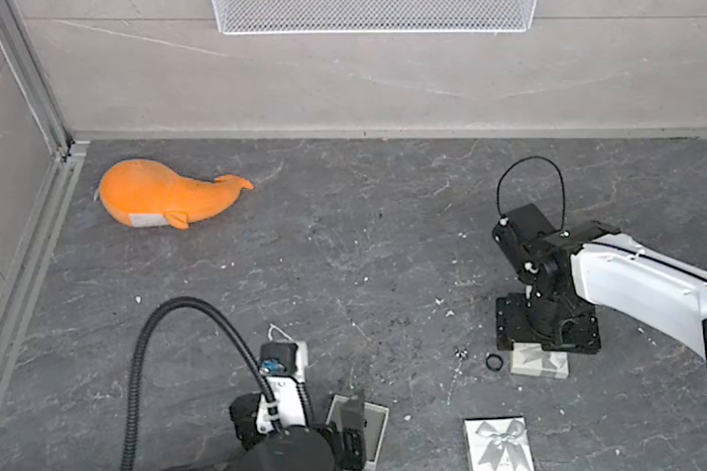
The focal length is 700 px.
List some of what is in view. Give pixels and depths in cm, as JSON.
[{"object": "orange plush whale", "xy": [147, 194], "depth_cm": 105.6}]
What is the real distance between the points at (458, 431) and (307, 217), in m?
0.405
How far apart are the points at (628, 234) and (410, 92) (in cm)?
41.8
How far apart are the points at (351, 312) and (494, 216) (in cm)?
28.6
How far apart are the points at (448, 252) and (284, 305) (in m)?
0.262
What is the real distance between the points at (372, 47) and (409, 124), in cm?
19.0
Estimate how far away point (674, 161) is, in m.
1.200
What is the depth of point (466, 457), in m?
0.858
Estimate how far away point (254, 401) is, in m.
0.742
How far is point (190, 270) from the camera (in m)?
1.059
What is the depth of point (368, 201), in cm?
113.4
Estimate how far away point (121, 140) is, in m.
1.230
